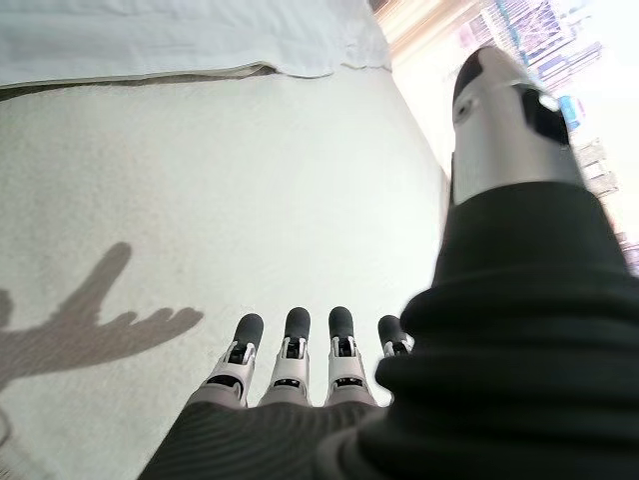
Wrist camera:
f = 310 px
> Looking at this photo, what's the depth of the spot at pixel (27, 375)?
24.7 centimeters
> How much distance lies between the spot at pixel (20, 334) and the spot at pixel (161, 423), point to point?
13.5 centimeters
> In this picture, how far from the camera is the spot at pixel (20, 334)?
24.5 centimeters
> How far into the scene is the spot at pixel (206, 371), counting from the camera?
29.0 centimeters
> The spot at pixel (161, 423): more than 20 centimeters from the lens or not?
yes
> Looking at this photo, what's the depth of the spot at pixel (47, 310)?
25.2 centimeters
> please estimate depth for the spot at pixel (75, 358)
25.6 centimeters
